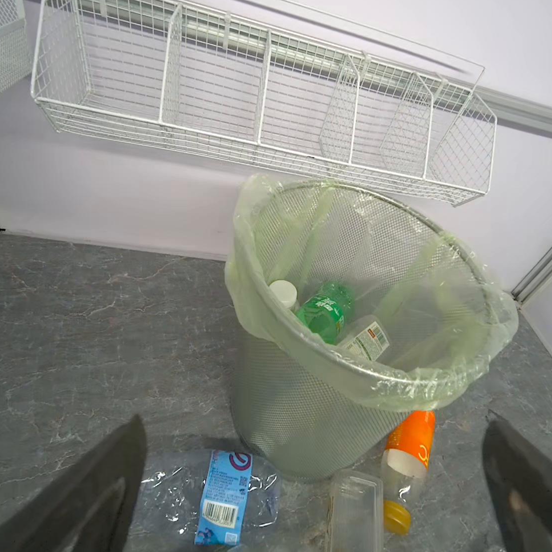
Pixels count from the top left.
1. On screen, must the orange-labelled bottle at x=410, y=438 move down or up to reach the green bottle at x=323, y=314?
up
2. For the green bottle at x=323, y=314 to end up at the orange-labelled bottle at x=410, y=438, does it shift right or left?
right
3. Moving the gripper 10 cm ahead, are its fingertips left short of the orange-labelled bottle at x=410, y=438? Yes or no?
Yes.
